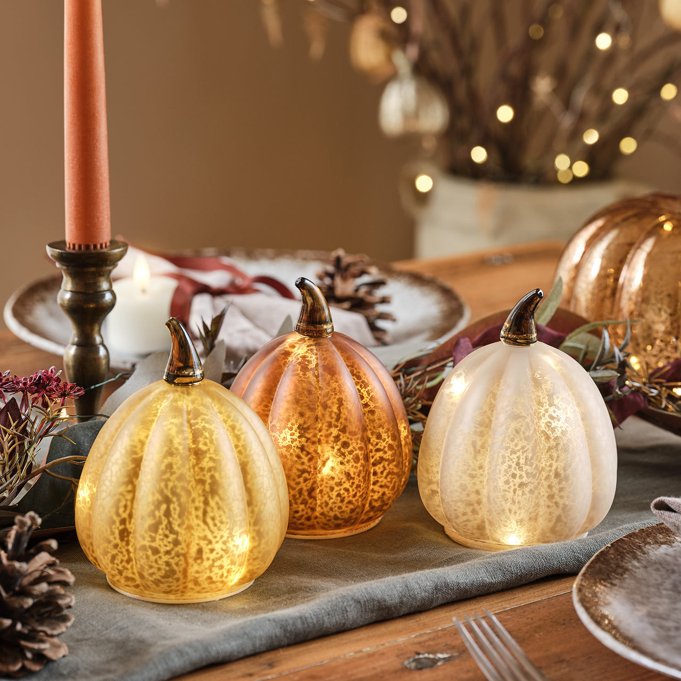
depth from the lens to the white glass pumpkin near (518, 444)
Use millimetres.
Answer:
636 mm
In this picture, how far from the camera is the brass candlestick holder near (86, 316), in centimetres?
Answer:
72.0 cm
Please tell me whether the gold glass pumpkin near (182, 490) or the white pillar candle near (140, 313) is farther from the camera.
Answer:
the white pillar candle
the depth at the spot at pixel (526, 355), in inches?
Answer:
25.5 in
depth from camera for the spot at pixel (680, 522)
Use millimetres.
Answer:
611 mm
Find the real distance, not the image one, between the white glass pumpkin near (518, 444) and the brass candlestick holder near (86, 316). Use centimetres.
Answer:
25.7 cm
